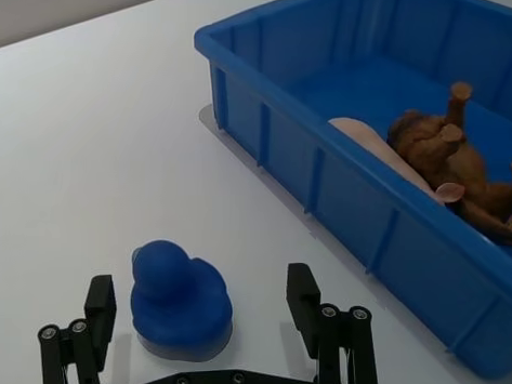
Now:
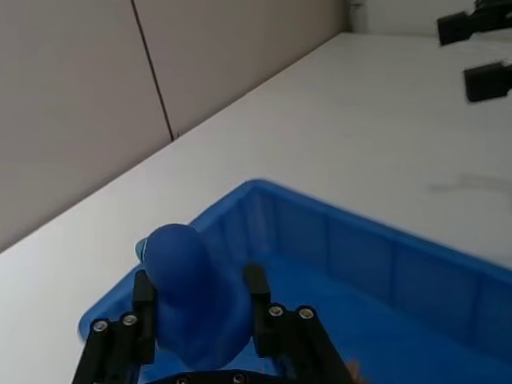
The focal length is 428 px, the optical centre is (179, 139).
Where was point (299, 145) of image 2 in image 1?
out of view
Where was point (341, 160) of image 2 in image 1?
hidden
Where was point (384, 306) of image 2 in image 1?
[484, 107]
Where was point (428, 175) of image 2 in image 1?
out of view
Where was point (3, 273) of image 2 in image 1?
[105, 27]
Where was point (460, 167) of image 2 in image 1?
out of view
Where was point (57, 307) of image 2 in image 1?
[154, 58]
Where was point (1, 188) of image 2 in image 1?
out of view
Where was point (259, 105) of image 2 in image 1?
out of view
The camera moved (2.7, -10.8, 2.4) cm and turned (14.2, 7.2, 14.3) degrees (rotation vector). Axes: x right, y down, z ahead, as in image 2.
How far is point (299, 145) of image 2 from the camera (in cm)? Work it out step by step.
Match in image 1: out of view, so can't triangulate
Depth by eye ≈ 49.5 cm
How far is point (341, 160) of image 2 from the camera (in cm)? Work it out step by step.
Match in image 1: hidden, so can't triangulate
Depth by eye ≈ 45.2 cm
